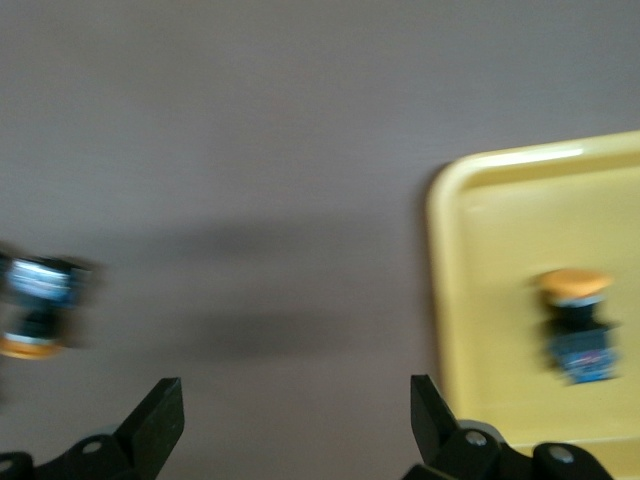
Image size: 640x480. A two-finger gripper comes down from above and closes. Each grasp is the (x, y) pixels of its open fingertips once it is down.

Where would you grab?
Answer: [[531, 324], [608, 317]]

